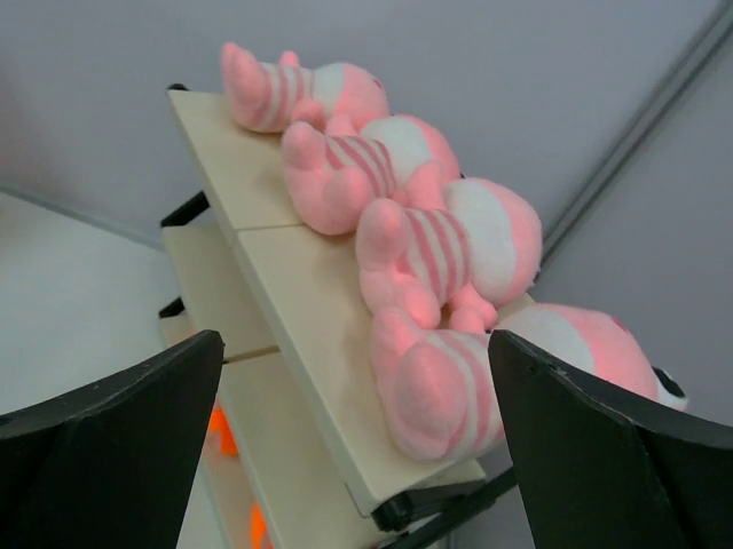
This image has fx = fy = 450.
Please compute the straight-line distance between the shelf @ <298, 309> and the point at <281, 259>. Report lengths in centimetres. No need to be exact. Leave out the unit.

5

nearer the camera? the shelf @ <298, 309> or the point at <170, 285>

shelf @ <298, 309>

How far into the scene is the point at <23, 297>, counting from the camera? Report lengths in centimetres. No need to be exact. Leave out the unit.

72

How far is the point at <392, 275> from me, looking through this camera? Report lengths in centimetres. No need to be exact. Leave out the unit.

31

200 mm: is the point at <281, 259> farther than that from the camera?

yes

